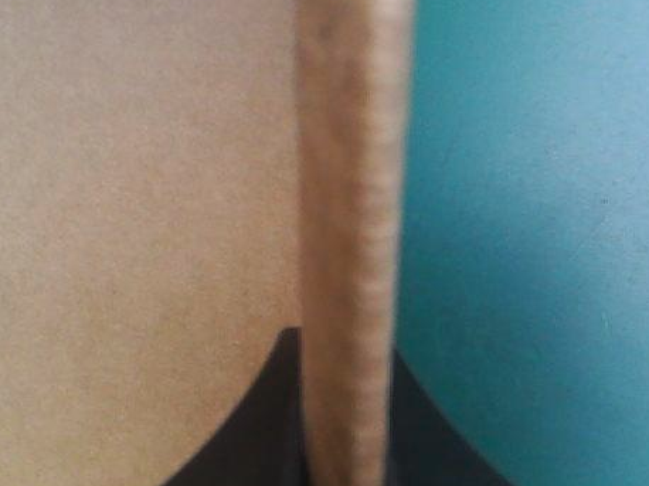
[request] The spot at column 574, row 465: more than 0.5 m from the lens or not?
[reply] No
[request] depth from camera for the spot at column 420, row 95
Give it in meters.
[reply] 0.373
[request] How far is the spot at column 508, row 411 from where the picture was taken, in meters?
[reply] 0.334
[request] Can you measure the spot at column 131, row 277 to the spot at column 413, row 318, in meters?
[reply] 0.221
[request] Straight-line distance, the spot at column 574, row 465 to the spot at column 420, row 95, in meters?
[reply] 0.195
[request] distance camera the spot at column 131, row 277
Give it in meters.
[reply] 0.156
